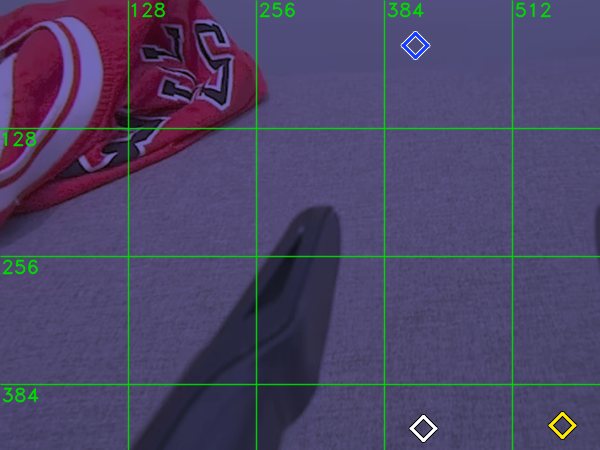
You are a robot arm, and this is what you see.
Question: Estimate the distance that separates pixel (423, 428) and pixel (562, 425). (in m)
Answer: 0.041 m

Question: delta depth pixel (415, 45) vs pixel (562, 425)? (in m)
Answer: 0.505 m

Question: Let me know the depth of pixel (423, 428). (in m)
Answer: 0.201 m

